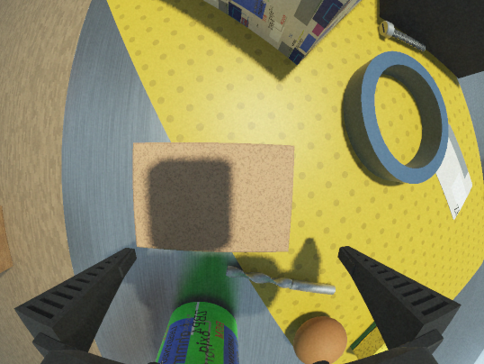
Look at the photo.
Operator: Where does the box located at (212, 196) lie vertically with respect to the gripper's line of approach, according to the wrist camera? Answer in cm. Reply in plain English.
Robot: Jog 3.4 centimetres up.
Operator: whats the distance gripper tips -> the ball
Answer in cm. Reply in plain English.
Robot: Around 9.3 centimetres, I'd say.
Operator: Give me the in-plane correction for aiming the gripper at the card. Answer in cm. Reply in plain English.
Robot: Correction is 22.0 centimetres right and 3.1 centimetres up.
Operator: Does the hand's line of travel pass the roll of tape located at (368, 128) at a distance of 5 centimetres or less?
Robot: No
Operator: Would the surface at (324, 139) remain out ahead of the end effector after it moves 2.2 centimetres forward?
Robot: Yes
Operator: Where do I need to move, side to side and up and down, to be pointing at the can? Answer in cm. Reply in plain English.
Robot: I'd say 2.1 centimetres left and 5.1 centimetres down.
